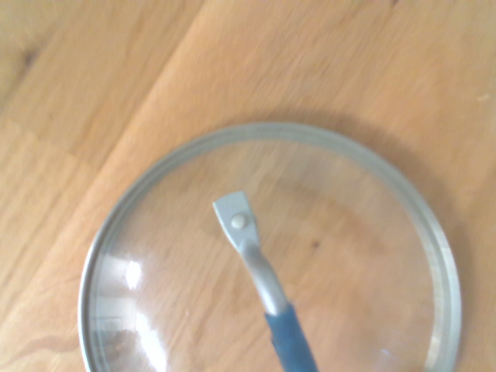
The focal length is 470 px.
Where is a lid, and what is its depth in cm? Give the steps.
Pixel: (353, 244)
Edge pixels: (91, 247), (449, 247)
Span in pixels = 449 - 91 = 358 px
Physical span ≈ 15.5 cm
Distance = focal length · physical span / span in pixels = 470 · 15.5 / 358 = 20.3 cm
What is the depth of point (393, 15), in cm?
21.7
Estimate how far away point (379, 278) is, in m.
0.21
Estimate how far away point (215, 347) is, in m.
0.20
